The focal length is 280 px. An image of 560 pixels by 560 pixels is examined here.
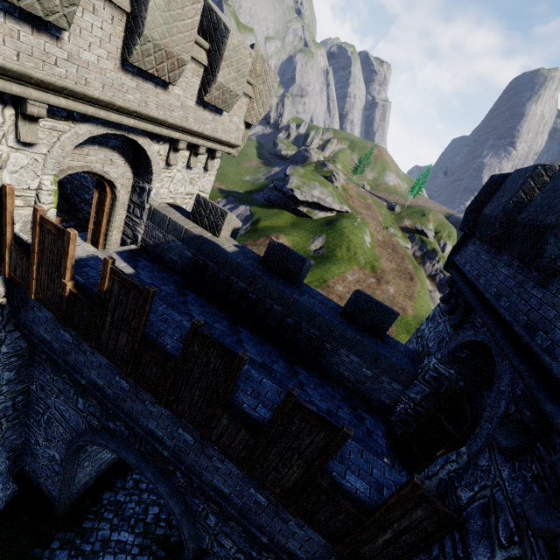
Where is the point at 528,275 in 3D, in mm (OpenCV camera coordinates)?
(4233, -82, 4762)

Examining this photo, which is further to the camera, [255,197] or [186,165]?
[255,197]

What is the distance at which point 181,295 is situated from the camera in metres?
8.80

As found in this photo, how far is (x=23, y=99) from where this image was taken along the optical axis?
17.0 feet

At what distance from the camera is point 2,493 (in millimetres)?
9945

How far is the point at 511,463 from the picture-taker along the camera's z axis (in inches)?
142

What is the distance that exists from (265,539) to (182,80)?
11.0m

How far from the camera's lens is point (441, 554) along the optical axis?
378 cm

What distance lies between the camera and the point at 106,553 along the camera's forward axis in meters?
10.5

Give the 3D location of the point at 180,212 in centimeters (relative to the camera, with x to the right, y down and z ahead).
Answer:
(-352, -240, 991)

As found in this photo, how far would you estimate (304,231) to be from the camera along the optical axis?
4500 cm

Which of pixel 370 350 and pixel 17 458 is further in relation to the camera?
pixel 17 458

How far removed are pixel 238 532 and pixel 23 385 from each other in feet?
26.5

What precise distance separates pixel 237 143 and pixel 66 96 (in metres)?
6.19

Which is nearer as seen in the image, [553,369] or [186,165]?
[553,369]

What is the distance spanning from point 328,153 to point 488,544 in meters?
83.5

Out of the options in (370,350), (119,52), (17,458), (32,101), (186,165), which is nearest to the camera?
(32,101)

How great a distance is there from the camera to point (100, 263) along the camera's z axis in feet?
22.1

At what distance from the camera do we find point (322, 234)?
44000mm

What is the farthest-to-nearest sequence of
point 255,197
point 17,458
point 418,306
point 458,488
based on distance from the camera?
point 255,197 > point 418,306 > point 17,458 > point 458,488

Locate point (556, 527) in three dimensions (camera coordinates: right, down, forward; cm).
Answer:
(263, 235, 266)

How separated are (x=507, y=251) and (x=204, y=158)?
982cm

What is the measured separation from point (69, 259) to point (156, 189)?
453cm
